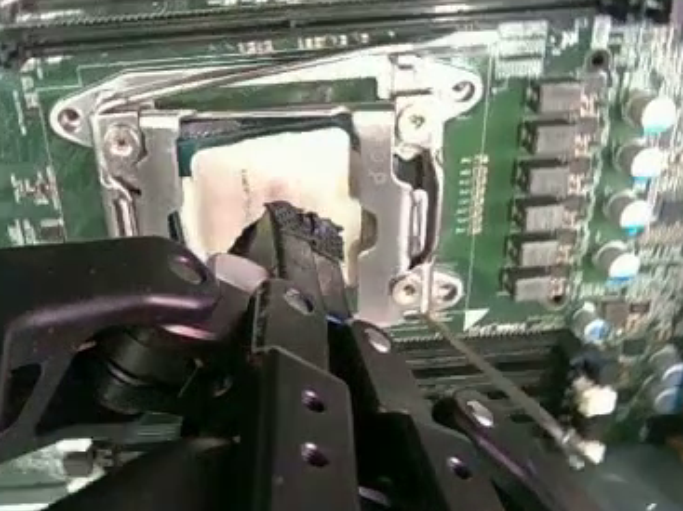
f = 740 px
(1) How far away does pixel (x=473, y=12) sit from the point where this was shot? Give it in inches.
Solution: Looking through the camera, pixel (x=473, y=12) is about 6.9 inches away.
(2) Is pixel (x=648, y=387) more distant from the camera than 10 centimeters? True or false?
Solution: True
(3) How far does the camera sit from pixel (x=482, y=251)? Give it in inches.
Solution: Pixel (x=482, y=251) sits 8.1 inches from the camera.
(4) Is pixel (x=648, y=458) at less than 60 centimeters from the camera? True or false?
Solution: True
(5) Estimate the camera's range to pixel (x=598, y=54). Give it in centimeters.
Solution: In camera coordinates, pixel (x=598, y=54) has a depth of 18.5 centimeters.
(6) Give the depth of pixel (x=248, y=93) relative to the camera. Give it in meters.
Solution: Pixel (x=248, y=93) sits 0.174 meters from the camera.
